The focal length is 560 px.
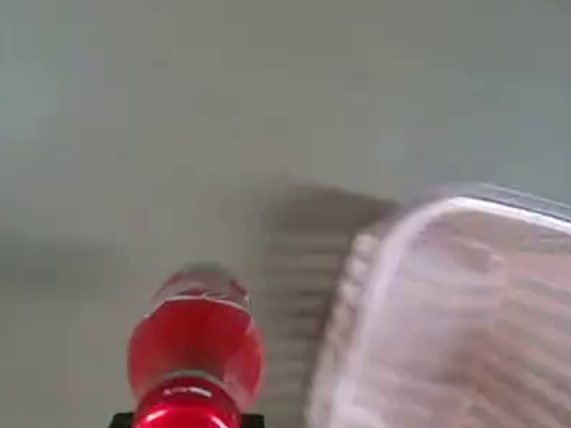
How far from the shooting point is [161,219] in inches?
21.16

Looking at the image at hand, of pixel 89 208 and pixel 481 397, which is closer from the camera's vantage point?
pixel 89 208

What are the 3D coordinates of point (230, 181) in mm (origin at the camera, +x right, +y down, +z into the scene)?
(-54, -31, 542)

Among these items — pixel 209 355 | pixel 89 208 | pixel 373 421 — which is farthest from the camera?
pixel 373 421

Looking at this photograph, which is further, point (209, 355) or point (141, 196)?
point (141, 196)

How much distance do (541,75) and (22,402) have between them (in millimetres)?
602

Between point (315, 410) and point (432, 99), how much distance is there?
0.319 m

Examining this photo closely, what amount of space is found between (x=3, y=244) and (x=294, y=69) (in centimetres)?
33.0

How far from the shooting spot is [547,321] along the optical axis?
0.520 meters

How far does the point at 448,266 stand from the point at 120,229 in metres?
0.322

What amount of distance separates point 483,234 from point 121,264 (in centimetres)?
34.5

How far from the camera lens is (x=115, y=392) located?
0.541m

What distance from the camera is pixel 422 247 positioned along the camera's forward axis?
1.831 feet

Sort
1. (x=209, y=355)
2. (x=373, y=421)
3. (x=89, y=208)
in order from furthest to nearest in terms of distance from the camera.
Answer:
1. (x=373, y=421)
2. (x=89, y=208)
3. (x=209, y=355)

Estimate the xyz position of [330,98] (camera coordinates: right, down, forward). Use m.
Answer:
(0.040, -0.108, 0.547)

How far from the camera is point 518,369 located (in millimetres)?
539

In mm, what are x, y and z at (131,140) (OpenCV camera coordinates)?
(-148, -71, 531)

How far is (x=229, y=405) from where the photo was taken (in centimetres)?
13.5

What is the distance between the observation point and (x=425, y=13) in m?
0.551

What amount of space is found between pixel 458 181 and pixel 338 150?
11.9 cm

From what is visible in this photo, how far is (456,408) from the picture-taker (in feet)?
1.876

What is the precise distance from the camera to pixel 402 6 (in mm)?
549
